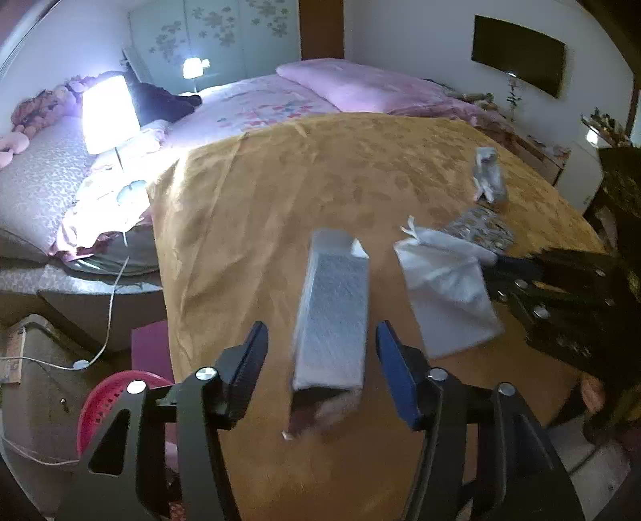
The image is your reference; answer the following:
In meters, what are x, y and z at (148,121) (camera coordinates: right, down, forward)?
(-0.872, -0.740, 0.866)

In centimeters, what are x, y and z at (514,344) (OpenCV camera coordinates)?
(14.1, 5.6, 13.2)

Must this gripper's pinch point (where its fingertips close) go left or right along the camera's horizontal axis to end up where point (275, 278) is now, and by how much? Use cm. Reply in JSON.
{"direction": "left", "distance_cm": 3.1}

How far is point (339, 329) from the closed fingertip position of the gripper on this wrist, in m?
0.018

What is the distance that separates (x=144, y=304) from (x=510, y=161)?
0.927m

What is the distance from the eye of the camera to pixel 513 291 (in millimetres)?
105

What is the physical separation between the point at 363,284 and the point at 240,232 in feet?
0.385

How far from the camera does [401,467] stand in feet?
0.305

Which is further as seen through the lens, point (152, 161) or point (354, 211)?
point (152, 161)

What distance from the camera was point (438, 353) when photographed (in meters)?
0.134

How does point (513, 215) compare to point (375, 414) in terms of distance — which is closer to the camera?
point (375, 414)

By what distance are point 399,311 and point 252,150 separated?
0.270 m

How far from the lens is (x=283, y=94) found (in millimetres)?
1032

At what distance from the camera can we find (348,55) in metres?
2.896

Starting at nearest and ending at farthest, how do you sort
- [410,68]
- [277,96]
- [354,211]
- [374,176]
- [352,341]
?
[352,341], [354,211], [374,176], [277,96], [410,68]

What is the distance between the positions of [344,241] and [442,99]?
94.3 cm

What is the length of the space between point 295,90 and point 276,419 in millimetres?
1438

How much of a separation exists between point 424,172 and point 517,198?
14.6 cm

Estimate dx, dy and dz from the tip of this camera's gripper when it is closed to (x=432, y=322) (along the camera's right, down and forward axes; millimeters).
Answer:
(73, 2, 17)

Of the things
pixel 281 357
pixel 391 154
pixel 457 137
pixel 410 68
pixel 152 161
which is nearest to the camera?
pixel 281 357

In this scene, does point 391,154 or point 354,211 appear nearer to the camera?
point 354,211

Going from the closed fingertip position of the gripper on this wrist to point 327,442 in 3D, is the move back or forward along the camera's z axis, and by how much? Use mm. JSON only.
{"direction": "back", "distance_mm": 26}

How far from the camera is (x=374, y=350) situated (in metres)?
0.138

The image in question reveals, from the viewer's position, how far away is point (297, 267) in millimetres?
176

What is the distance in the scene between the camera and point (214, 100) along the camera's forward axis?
1165 mm

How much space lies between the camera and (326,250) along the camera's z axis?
0.486 feet

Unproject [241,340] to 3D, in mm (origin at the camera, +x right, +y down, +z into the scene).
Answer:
(-48, 45, 141)
